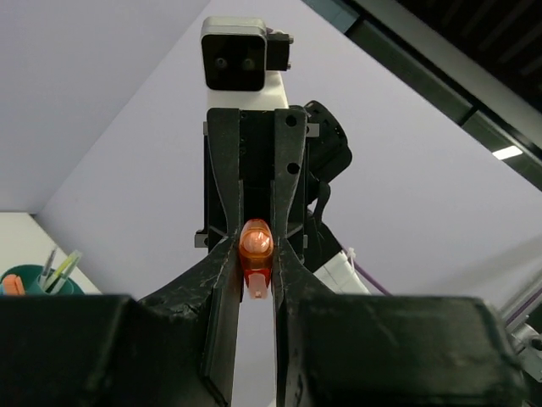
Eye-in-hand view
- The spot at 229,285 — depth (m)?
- roughly 0.097 m
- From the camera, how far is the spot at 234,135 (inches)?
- roughly 8.1 in
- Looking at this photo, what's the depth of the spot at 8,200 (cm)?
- roughly 80.0 cm
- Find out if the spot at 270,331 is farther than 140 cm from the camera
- no
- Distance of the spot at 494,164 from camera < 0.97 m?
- yes
